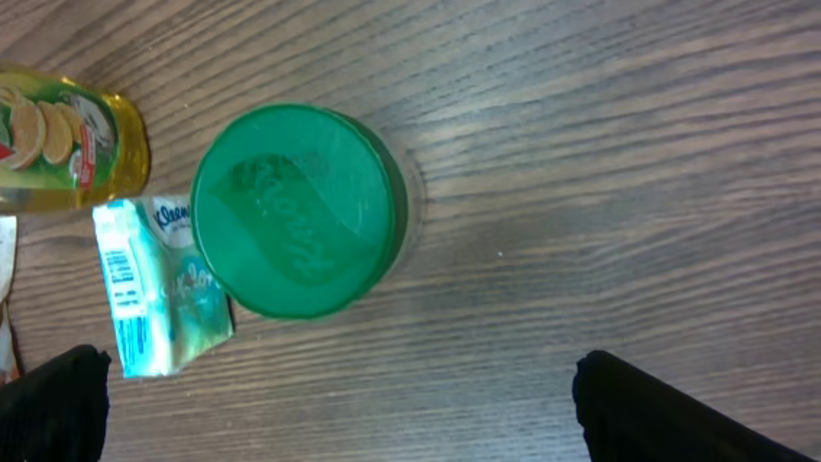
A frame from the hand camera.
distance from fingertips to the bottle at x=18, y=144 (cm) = 16
